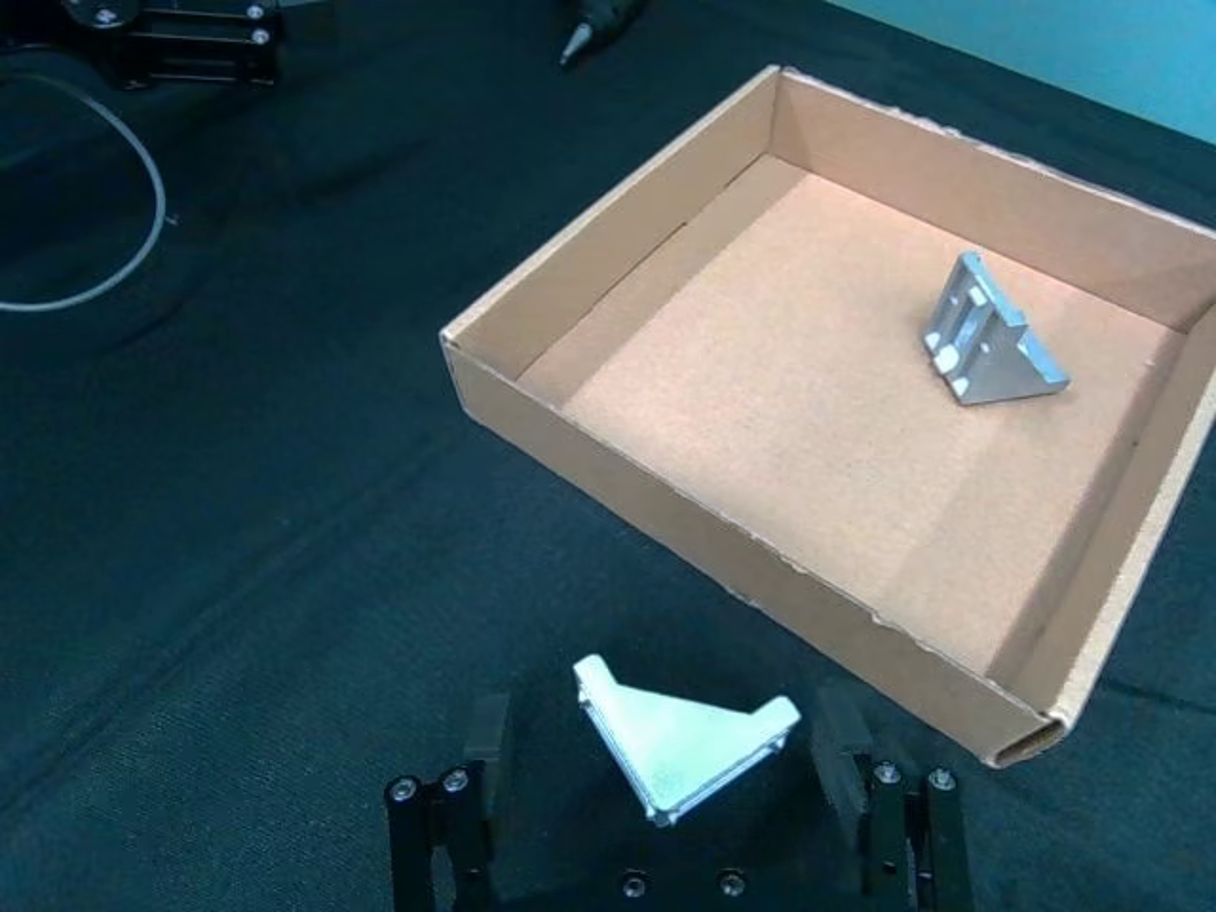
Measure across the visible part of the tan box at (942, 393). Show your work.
Actual size ≈ 20.2 cm
Opposite edges: (625, 182), (1159, 538)
Size in pixels = √((1159 - 625)² + (538 - 182)²) = 642 px
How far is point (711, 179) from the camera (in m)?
0.321
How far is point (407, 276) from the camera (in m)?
0.310
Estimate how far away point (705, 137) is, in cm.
30.2
